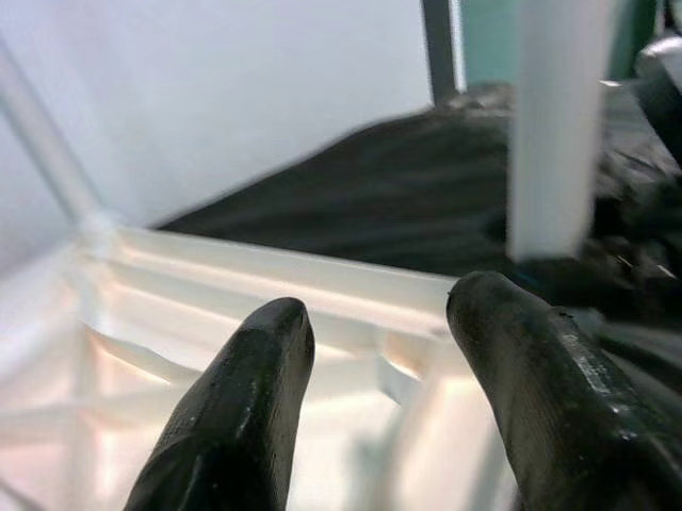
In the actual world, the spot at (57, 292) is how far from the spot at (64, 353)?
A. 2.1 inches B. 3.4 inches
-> B
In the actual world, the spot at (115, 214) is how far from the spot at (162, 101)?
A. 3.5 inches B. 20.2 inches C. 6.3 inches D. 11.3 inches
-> C
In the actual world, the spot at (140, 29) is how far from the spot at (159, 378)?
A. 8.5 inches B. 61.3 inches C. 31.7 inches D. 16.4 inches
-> D
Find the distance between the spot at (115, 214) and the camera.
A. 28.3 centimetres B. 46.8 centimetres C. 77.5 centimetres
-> B
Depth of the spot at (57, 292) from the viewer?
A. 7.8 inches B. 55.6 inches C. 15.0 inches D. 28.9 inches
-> C
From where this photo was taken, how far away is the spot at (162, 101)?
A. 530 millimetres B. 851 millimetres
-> A
